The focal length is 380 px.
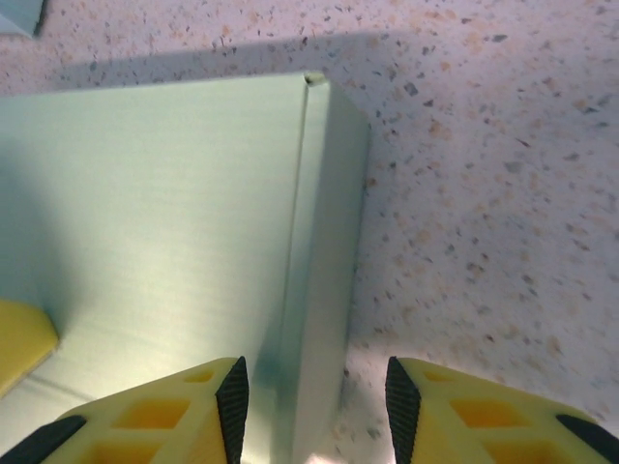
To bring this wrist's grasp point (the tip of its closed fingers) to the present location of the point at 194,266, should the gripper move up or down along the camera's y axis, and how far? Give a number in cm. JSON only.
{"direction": "up", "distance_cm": 2.6}

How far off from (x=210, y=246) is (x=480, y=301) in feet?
0.266

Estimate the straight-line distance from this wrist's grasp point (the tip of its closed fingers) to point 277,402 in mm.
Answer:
14

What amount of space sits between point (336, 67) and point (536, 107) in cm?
6.5

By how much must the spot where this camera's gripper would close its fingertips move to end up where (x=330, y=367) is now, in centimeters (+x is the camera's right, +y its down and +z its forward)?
(0.5, 0.6, 2.4)

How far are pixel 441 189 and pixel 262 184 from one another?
0.185 feet

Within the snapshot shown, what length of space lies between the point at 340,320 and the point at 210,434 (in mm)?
62

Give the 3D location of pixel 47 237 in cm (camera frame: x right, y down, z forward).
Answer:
(-9.5, 0.1, 13.6)

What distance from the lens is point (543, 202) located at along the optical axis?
107 mm

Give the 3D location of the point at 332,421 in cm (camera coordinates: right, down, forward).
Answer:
(0.7, 6.2, 12.6)

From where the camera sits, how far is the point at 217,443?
2.72 inches

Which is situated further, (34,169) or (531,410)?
(34,169)

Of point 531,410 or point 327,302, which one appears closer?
point 531,410

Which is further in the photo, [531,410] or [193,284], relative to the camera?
[193,284]

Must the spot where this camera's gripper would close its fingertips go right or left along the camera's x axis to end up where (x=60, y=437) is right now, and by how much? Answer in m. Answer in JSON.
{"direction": "left", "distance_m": 0.040}

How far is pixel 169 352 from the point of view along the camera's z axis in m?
0.110

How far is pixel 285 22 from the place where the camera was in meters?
0.141

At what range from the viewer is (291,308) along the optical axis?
96 millimetres

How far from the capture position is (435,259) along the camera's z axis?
11.8cm

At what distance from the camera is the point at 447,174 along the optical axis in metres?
0.117

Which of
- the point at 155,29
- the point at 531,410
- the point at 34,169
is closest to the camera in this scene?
the point at 531,410

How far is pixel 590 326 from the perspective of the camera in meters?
0.102

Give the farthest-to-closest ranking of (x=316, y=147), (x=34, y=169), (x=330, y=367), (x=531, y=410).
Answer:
(x=34, y=169) > (x=330, y=367) > (x=316, y=147) > (x=531, y=410)

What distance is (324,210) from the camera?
0.100 meters

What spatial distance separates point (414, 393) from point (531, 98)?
0.091 metres

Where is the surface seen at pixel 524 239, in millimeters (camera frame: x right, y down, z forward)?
(62, 1, 109)

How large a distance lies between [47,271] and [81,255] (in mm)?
19
